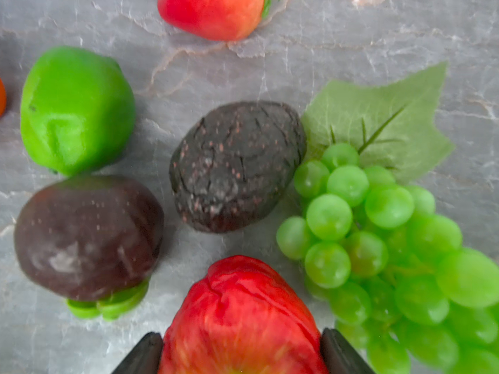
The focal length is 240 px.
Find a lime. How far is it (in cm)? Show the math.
Position in the image: (74, 108)
Edge pixels: (57, 172), (96, 54)
Size in pixels = √((96 − 57)² + (172 − 54)²) = 124 px
True size ≈ 6.0 cm
Distance from the camera = focal length × true size ÷ size in pixels = 240 × 6.0 ÷ 124 = 11.6 cm
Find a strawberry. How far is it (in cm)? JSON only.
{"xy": [213, 15], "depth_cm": 13.5}
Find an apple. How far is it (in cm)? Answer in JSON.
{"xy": [238, 301], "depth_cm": 8.4}
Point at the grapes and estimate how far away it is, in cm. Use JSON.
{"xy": [384, 236], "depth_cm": 10.3}
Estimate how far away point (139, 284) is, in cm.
11.5
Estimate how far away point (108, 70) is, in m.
0.123
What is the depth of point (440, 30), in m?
0.167
